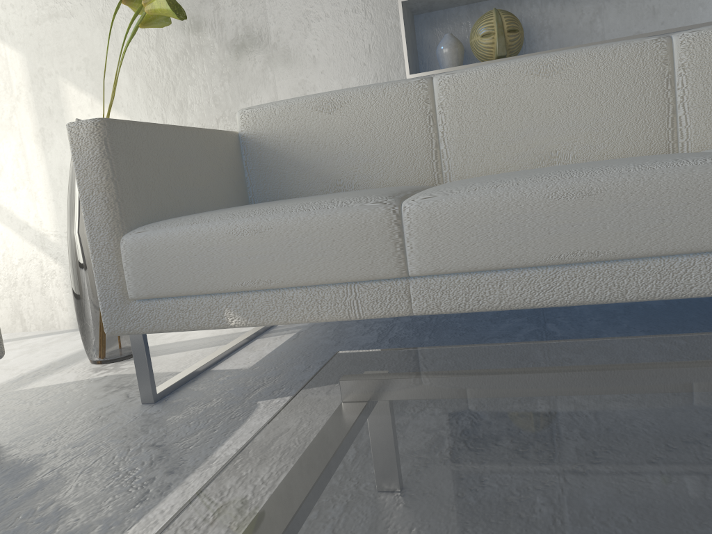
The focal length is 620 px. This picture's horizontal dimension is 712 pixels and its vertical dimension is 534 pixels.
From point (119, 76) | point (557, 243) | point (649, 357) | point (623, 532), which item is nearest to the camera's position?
point (623, 532)

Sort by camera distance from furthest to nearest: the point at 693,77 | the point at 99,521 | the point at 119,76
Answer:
the point at 119,76 > the point at 693,77 > the point at 99,521

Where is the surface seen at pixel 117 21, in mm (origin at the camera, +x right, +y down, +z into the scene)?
(-798, -821, 2060)

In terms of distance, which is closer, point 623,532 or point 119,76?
point 623,532

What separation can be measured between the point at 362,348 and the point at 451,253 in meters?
0.54

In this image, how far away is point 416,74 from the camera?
72.0 inches

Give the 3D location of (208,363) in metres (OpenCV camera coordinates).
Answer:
(-0.36, 0.24, 1.51)

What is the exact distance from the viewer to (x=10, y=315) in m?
2.38

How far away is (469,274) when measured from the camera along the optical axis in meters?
1.06

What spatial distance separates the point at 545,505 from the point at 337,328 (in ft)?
4.56

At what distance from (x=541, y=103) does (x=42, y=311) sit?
193 cm

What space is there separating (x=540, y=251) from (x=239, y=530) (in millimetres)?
742

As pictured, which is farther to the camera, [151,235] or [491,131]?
[491,131]

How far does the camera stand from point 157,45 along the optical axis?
2.04 m

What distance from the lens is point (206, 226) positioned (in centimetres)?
116

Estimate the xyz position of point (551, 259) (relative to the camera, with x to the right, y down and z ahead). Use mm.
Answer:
(317, -12, 1002)

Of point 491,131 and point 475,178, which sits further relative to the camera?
point 491,131

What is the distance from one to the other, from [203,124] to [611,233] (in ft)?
4.80

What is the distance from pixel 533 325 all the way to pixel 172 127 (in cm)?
99

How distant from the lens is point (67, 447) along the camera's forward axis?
110 centimetres

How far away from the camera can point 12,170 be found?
2.27 metres

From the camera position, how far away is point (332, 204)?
110 centimetres

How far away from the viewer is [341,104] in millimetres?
1663
